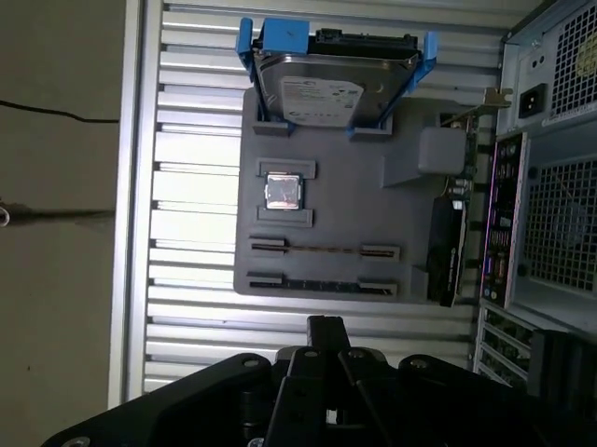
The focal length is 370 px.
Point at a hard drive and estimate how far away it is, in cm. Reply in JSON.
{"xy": [332, 78], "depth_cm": 24.1}
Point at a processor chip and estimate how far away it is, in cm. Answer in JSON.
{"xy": [283, 186], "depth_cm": 35.4}
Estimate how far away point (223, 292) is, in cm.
37.8
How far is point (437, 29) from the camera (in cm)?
36.8
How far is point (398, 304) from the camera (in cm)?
38.0
